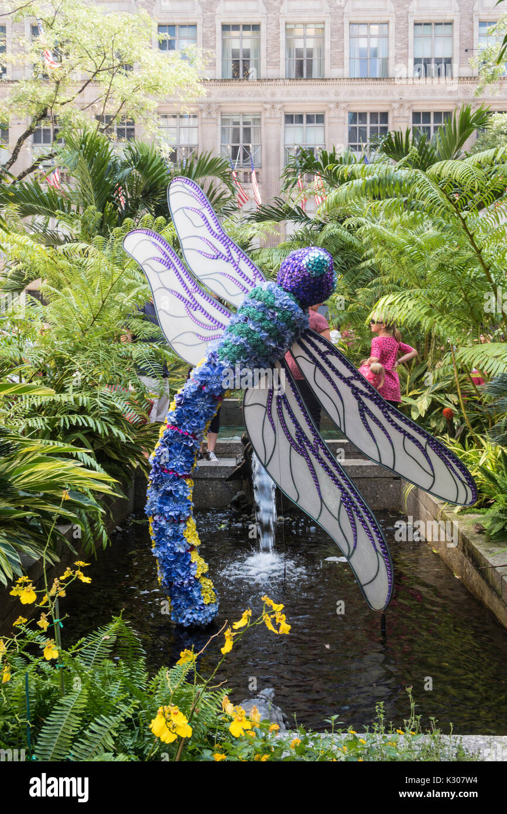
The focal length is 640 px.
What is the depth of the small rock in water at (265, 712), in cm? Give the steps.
Edge pixels: (260, 690), (284, 731)
Real size ≈ 18.0 cm
Size in pixels = sqrt((284 - 260)^2 + (731 - 690)^2) = 48 px
Distance = focal length * real size / size in pixels = 640 * 18.0 / 48 = 240.0 cm
